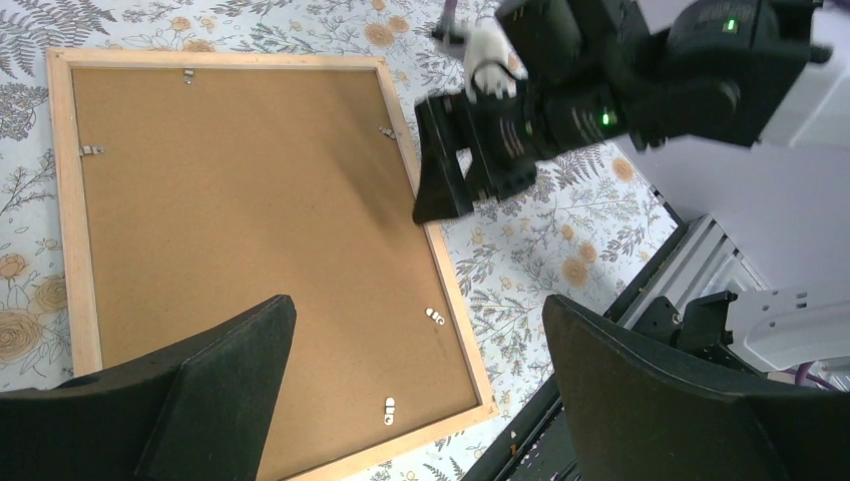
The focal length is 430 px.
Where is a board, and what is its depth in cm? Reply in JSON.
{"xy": [231, 200], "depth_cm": 42.0}
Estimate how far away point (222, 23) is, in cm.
48.7
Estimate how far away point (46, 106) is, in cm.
38.9
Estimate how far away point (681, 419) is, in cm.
7.1
